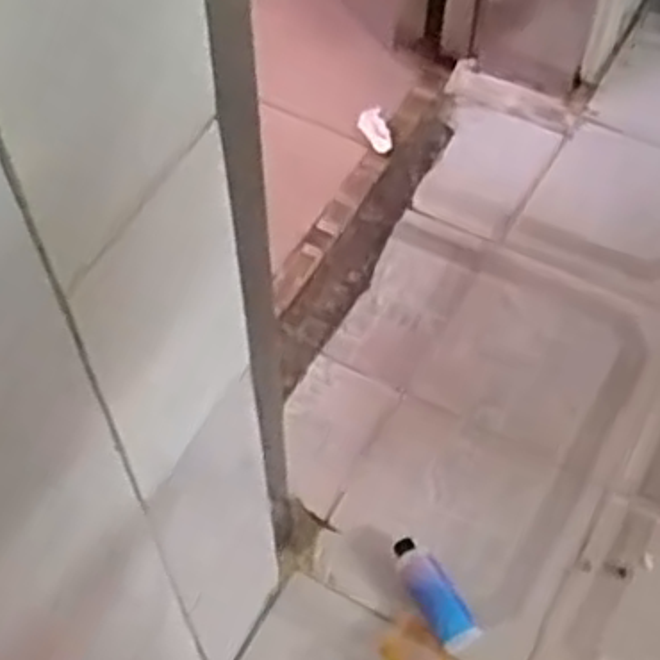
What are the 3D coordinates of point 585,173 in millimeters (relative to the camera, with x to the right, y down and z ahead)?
(399, -244, 1649)

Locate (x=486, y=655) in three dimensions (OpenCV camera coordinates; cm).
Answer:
(18.4, 38.5, 121.4)

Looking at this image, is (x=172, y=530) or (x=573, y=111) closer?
(x=172, y=530)

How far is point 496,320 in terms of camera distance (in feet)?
4.90

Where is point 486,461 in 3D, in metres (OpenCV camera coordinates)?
(0.207, 0.175, 1.378)

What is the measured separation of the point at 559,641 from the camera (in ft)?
4.05

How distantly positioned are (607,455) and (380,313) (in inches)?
14.60

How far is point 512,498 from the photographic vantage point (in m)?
1.34

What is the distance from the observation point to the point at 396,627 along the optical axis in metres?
1.24

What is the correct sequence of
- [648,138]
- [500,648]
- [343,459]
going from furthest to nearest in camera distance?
1. [648,138]
2. [343,459]
3. [500,648]

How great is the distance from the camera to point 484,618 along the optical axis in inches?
48.51

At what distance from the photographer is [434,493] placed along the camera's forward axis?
4.363 feet

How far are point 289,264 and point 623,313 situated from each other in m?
0.48

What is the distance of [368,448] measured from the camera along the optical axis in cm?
135.9

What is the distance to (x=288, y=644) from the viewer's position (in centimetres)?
123.4

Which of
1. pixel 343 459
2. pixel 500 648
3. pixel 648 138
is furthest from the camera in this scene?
pixel 648 138

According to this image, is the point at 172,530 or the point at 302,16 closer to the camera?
the point at 172,530

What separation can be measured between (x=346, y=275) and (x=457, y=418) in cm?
27.3

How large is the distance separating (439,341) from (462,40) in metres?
0.56

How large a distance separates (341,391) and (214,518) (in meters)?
0.25

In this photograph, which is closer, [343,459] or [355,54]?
[343,459]

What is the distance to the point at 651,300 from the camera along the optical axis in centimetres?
147.5

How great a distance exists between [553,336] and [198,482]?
548 millimetres
